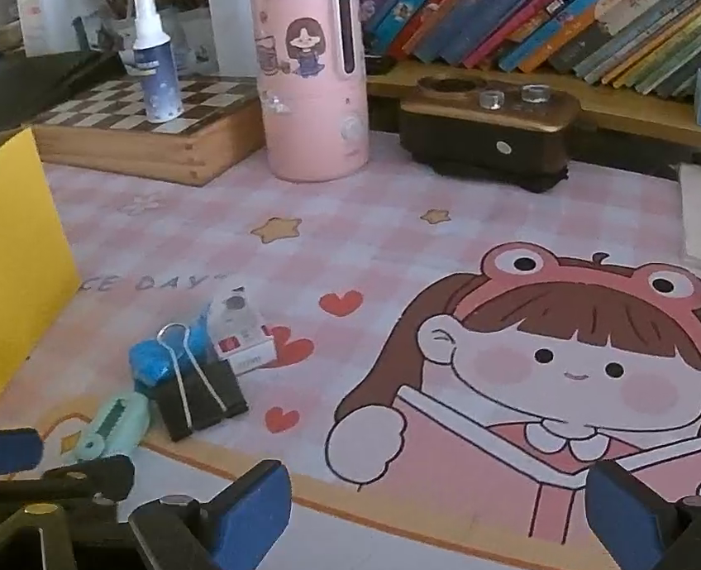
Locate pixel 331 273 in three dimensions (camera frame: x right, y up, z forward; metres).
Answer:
(-0.012, 0.007, 0.379)

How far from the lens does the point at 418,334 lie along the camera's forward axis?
12.72 inches

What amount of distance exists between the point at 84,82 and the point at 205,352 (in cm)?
55.0

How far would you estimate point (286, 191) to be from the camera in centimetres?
47.3

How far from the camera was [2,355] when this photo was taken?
31.8cm

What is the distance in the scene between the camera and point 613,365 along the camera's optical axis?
288 millimetres

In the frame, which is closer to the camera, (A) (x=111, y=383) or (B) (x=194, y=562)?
(B) (x=194, y=562)

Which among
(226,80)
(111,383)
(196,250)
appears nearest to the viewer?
(111,383)

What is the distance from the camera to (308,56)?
42.3 centimetres

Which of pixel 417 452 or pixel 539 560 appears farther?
pixel 417 452

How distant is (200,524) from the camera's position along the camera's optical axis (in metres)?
0.09

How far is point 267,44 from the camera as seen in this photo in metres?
0.43

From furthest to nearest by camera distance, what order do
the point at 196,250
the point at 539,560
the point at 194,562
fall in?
the point at 196,250 > the point at 539,560 > the point at 194,562

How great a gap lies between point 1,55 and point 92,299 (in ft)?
2.94

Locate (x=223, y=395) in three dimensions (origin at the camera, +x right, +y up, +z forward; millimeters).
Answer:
(-61, -51, 286)

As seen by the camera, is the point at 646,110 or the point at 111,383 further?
the point at 646,110

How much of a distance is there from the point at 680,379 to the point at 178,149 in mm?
405

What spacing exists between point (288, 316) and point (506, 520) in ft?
0.56

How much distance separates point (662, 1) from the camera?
1.480ft

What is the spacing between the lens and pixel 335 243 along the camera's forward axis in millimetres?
405

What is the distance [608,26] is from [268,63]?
304 mm

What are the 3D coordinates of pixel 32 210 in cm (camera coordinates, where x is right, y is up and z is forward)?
(-19.7, 4.7, 34.3)

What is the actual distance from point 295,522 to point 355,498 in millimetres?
27
